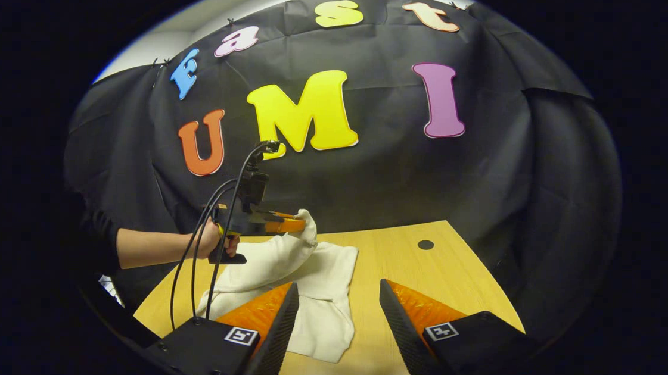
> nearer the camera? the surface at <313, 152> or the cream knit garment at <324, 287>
The cream knit garment at <324, 287> is closer to the camera.
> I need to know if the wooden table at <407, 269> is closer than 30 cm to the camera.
no
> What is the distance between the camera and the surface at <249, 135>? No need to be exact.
Depth: 62 cm.
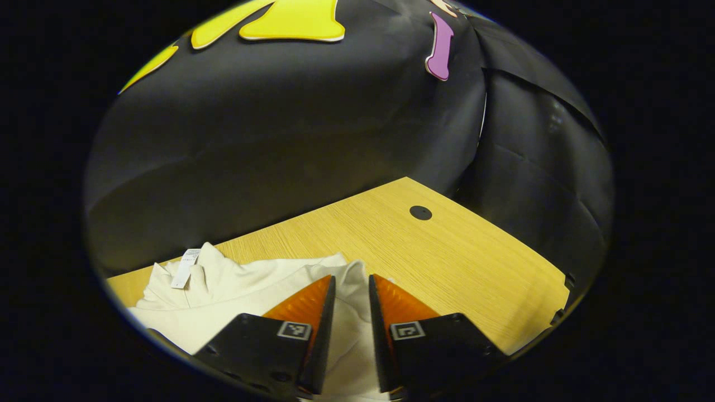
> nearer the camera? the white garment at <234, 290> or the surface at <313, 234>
The white garment at <234, 290> is closer to the camera.
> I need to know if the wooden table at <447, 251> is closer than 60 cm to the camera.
yes
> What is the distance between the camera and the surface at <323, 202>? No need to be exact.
Depth: 34 cm.
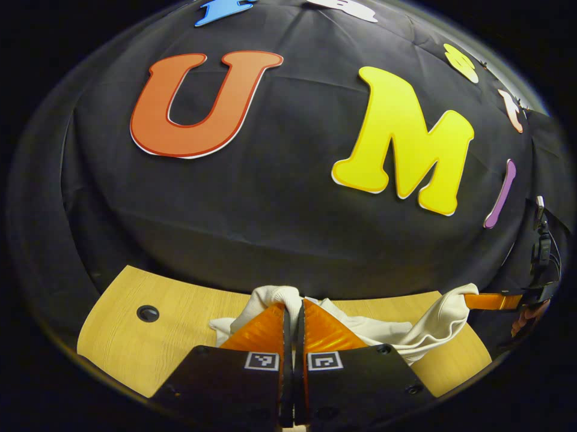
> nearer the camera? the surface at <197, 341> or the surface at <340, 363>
The surface at <340, 363> is closer to the camera.
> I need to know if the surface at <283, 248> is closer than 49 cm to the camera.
yes
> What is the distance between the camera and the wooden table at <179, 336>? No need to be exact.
Depth: 24 cm.
